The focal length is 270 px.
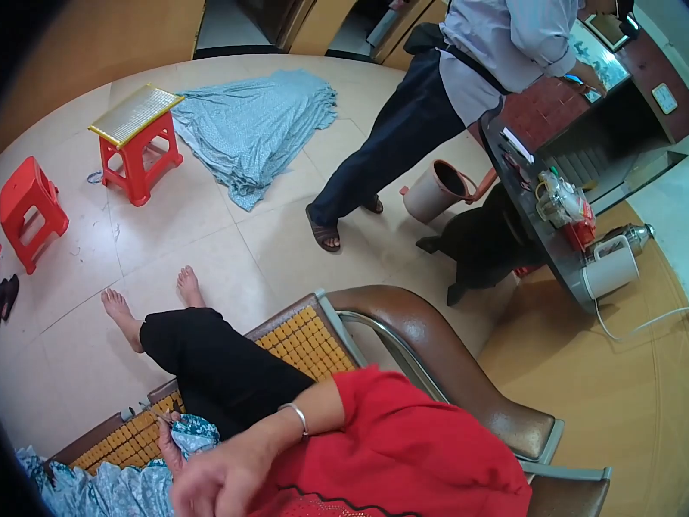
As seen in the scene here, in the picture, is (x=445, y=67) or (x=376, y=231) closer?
(x=445, y=67)

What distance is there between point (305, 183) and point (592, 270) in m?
1.38

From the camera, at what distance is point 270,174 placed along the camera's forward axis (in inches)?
45.70

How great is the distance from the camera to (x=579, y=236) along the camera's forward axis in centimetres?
72.3

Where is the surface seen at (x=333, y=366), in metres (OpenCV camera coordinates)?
(-0.030, 0.259, 0.604)

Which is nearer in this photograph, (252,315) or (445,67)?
(445,67)

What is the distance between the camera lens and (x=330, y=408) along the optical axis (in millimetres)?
273

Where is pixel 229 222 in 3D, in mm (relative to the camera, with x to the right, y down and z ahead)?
(-473, -148, 1003)

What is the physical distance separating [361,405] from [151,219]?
1053 mm

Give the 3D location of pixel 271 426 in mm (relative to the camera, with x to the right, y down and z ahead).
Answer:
(-76, 160, 212)

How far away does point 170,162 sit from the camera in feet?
3.12

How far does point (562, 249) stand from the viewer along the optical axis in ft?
2.72

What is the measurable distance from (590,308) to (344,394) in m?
1.09

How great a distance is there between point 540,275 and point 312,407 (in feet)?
7.34

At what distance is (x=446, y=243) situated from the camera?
1310 millimetres

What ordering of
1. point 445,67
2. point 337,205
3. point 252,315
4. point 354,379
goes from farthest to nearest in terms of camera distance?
point 337,205 > point 252,315 > point 445,67 > point 354,379

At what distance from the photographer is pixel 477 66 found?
481 millimetres

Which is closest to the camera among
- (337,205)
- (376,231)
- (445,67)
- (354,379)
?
(354,379)

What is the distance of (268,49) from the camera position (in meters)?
1.67

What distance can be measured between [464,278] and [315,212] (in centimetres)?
89.2

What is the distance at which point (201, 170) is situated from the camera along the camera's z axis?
1.05 m

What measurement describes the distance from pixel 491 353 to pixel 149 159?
6.901 ft

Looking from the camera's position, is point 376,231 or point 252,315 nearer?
point 252,315
